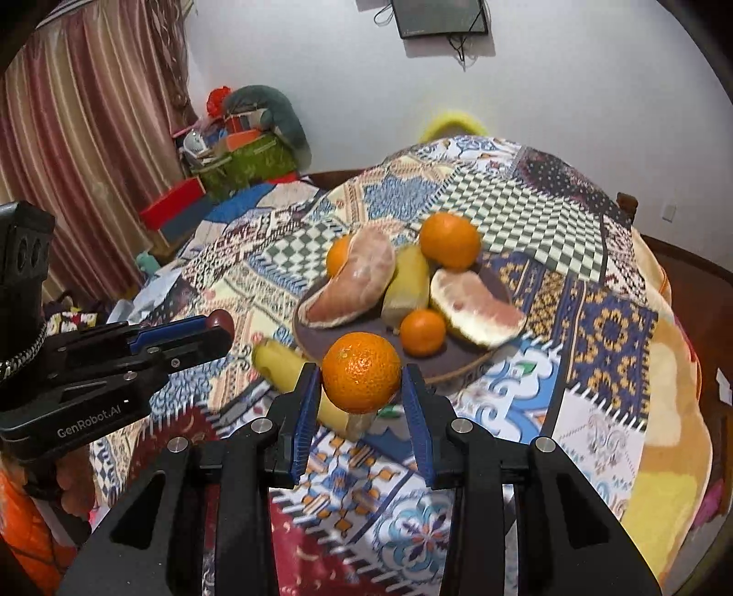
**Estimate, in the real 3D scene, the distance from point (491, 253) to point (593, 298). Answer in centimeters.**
Approx. 13.2 cm.

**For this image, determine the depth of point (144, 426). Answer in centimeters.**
Approx. 18.5 cm.

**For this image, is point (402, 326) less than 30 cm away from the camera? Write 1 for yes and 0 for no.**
1

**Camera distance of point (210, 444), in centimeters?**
Approx. 7.0 cm.

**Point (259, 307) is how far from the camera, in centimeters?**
Approx. 29.1 cm.

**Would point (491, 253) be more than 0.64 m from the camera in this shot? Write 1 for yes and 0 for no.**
0

